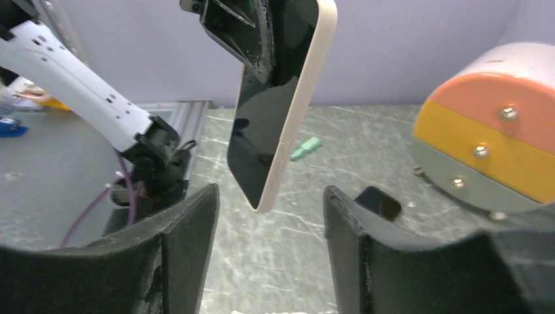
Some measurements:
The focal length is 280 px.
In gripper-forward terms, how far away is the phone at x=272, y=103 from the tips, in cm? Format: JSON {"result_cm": 6.1}
